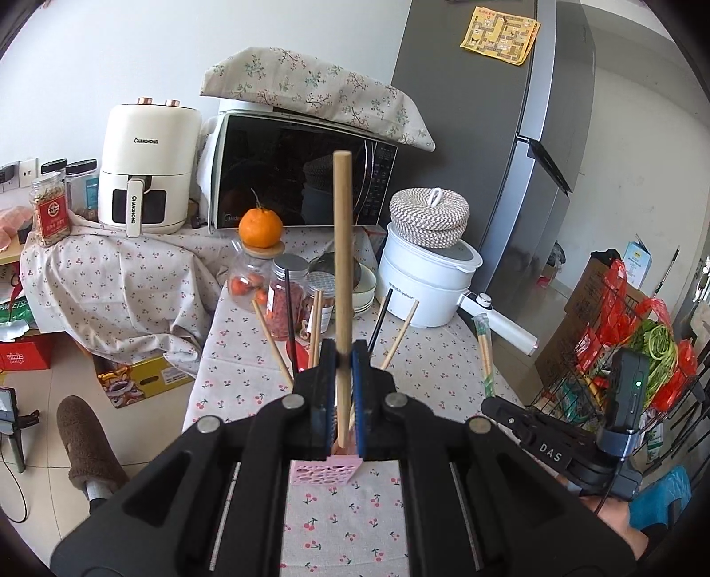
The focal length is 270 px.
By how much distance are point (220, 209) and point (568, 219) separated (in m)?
2.945

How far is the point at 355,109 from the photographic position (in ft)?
1.728

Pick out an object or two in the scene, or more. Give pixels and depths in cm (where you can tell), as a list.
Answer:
- plain round wooden chopstick [343,266]
- pink perforated plastic utensil basket [326,472]: 23.8 cm

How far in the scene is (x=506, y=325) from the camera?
0.497m

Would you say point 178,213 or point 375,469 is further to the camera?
point 178,213

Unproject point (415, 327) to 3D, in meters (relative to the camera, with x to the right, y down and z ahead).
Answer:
(0.165, 0.110, 0.600)

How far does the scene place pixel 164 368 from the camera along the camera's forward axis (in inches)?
22.01

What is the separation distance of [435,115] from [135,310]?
99.3 cm

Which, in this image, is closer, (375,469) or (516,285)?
(375,469)

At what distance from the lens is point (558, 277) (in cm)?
216.6

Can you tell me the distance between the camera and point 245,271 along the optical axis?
494mm

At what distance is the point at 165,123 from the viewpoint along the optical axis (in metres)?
0.391

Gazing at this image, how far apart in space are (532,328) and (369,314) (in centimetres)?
135.2

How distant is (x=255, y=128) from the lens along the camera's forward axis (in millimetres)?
454

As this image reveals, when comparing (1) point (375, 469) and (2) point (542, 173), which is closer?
(1) point (375, 469)

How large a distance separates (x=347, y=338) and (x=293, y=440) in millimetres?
66

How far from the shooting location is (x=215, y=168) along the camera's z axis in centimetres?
47.7

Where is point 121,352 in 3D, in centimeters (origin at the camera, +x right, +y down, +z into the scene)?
(-51.8, 17.1, 46.3)
